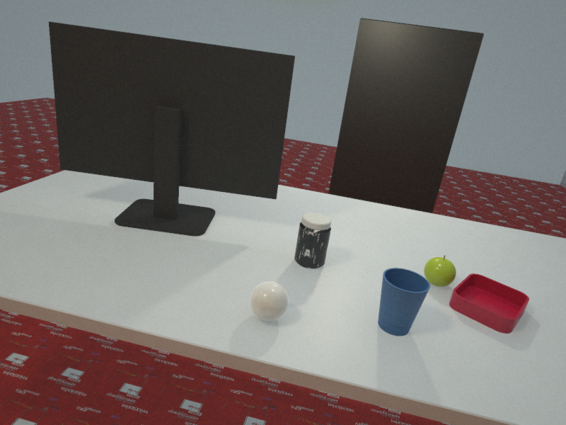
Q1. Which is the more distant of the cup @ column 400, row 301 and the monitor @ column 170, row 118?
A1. monitor

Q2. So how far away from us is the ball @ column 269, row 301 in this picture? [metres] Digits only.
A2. 0.664

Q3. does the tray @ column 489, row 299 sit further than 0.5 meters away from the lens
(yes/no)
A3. Yes.

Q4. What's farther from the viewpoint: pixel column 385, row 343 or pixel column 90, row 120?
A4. pixel column 90, row 120

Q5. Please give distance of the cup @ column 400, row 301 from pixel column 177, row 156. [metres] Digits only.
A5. 0.594

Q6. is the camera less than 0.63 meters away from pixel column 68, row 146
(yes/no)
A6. No.

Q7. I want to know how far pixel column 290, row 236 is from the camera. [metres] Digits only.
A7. 1.031

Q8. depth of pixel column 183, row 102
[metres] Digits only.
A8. 0.924

